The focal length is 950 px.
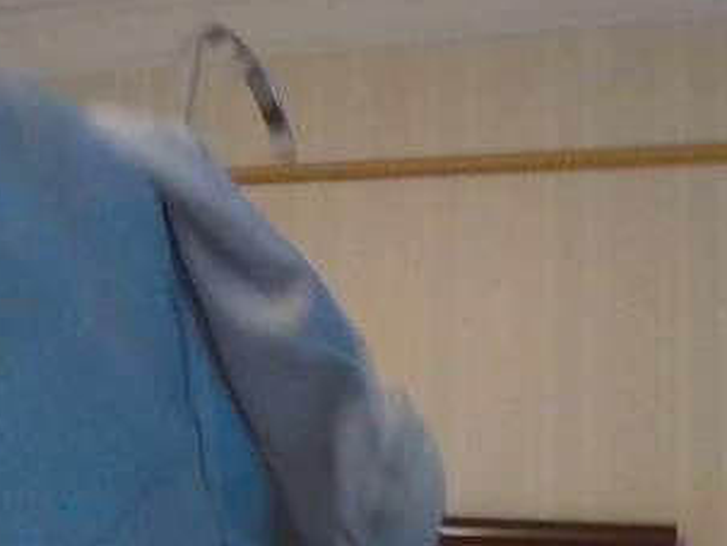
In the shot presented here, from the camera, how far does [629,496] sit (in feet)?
6.098

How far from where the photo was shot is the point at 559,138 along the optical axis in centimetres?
211.9

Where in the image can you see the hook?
[266,102]

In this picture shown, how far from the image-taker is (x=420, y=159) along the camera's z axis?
217.5cm

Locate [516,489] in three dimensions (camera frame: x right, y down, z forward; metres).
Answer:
(0.313, 0.445, 1.916)

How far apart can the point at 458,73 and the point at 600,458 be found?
925 mm

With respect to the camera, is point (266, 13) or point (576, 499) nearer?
point (576, 499)

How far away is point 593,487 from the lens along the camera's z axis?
1881mm

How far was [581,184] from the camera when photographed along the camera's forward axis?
6.817 feet

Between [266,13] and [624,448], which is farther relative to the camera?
[266,13]

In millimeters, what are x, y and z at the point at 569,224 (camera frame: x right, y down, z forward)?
(438, -99, 2056)

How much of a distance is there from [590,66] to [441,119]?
1.123ft

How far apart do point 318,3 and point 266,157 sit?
1.300 ft

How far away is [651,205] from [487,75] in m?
0.477

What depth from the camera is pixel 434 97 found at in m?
2.222

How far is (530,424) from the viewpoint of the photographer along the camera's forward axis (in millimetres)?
1949

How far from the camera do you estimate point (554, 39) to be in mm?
2190
